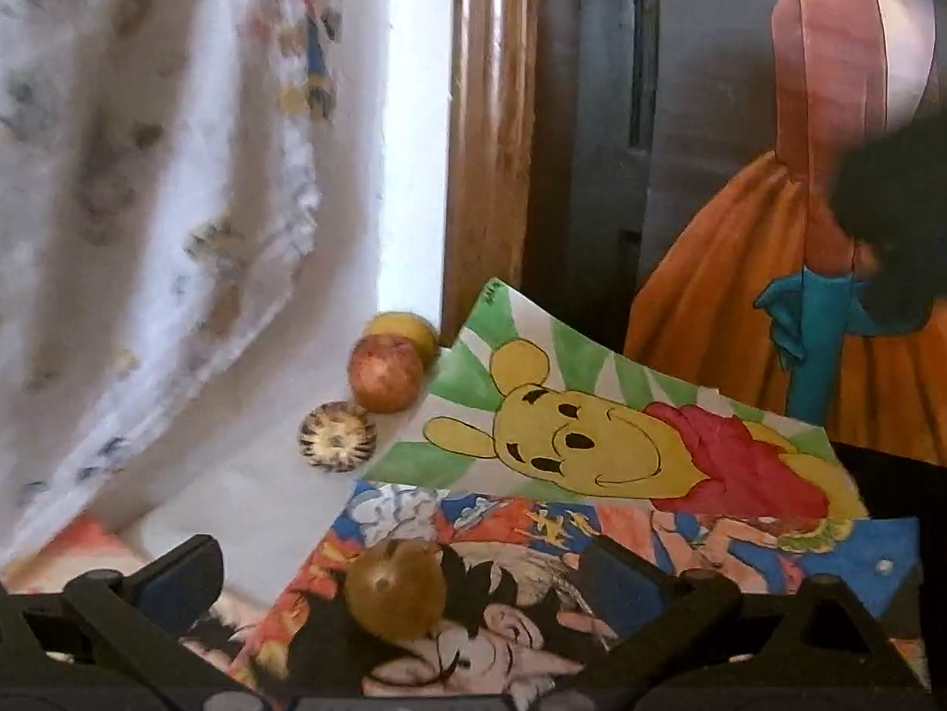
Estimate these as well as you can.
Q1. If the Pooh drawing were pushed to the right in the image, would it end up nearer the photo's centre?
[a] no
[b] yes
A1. [a] no

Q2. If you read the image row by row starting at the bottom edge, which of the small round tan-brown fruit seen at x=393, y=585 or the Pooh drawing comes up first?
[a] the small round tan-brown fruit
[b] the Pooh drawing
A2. [a] the small round tan-brown fruit

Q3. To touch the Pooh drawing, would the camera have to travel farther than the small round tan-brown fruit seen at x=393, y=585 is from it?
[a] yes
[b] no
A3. [a] yes

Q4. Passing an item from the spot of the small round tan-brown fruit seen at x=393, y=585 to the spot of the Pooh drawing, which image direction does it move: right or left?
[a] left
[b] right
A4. [b] right

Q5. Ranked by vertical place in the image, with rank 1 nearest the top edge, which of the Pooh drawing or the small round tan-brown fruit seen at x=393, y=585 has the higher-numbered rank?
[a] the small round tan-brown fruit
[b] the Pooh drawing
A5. [a] the small round tan-brown fruit

